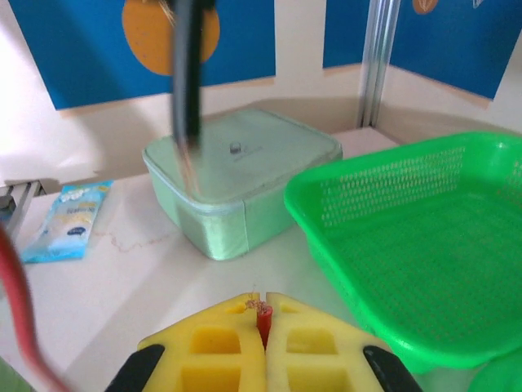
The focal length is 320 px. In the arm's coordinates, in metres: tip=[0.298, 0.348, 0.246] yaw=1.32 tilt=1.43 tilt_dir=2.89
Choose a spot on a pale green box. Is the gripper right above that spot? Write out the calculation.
Pale green box: at (254, 149)
Where the gripper would land: below the picture
Gap right in the picture ≈ -0.016 m
Gap up in the picture ≈ 0.383 m
Picture right, in the arm's axes = (cos(yaw), sin(yaw)) = (cos(1.32), sin(1.32)) = (0.248, 0.969)
Picture up, in the arm's axes = (-sin(yaw), cos(yaw)) = (-0.969, 0.248)
Move = gap right · picture right + gap up · picture up = -0.016 · (0.248, 0.969) + 0.383 · (-0.969, 0.248) = (-0.375, 0.079) m
Goal = tip + move = (0.298, 0.348) + (-0.375, 0.079) = (-0.077, 0.427) m
Distance to move = √((-0.375)² + 0.079²) = 0.383 m
Lined up (within 0.02 m)? 0.383 ≥ 0.02, so no
